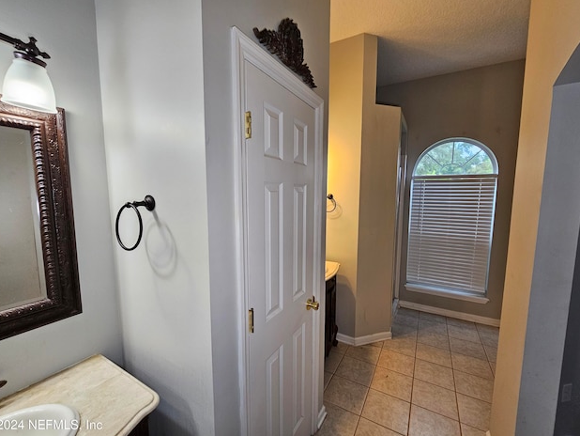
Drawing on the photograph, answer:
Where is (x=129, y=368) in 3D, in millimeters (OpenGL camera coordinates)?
(-734, -685, -1120)

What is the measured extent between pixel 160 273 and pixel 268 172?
58cm

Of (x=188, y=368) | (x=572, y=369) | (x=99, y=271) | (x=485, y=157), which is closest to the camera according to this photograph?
(x=188, y=368)

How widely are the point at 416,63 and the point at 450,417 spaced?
334 cm

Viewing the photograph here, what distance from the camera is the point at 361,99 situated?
2.39 m

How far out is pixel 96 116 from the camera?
1.02m

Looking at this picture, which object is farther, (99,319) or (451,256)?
(451,256)

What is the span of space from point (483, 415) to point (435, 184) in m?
2.36

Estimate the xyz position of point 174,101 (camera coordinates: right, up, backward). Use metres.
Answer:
(-0.38, 0.38, -0.82)

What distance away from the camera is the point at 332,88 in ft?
8.22

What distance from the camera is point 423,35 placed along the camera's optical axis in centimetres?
232

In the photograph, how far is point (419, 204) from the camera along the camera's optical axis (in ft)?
10.9

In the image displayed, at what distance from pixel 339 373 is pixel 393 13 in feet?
10.1

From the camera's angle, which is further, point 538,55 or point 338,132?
point 338,132

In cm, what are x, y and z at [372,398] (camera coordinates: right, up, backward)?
(64, -141, -195)

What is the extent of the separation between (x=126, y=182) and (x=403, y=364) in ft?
8.79

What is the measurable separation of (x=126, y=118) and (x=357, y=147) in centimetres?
199

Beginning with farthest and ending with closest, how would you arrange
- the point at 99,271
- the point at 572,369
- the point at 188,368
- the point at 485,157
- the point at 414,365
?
the point at 485,157 > the point at 414,365 > the point at 572,369 > the point at 99,271 > the point at 188,368

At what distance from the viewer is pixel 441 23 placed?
7.08ft

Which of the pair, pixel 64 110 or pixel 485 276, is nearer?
pixel 64 110

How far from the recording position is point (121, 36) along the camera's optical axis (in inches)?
36.8

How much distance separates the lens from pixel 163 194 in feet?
2.90

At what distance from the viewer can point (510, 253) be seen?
4.89 ft
